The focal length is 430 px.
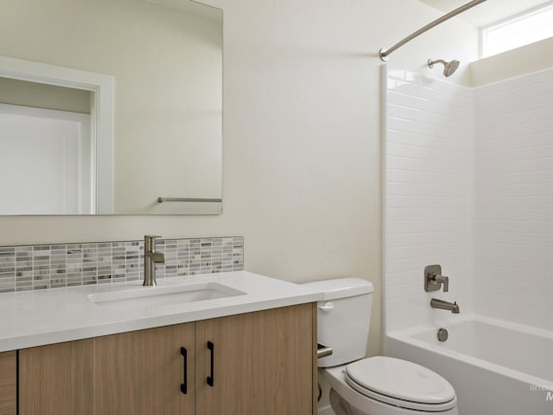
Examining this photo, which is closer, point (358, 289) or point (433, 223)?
point (358, 289)

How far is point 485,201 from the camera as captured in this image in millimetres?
2752

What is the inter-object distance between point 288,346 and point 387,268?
117 cm

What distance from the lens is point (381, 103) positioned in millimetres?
2358

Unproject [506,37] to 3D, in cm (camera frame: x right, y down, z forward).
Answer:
(152, -112, 282)

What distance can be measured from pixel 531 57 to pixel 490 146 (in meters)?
0.56

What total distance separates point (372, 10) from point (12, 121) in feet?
6.03

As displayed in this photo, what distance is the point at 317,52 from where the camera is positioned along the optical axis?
2.10 metres

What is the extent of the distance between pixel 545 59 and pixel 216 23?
6.53 feet

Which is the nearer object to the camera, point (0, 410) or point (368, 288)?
point (0, 410)

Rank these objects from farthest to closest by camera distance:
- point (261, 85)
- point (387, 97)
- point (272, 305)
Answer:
point (387, 97), point (261, 85), point (272, 305)

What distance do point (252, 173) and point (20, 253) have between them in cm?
93

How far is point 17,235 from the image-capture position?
1401 millimetres

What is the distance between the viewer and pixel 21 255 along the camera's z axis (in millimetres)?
1391

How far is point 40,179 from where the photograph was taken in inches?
56.0

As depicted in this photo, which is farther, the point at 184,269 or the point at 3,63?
the point at 184,269

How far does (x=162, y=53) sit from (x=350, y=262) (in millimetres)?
1334

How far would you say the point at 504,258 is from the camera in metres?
2.64

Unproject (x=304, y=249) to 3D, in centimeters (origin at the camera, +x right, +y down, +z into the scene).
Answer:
(14, 20, 206)

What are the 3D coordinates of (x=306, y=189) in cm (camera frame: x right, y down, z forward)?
(15, -9, 207)

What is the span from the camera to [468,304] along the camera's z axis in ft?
9.09

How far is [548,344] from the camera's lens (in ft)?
7.59

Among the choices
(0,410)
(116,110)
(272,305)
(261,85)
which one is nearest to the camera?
(0,410)
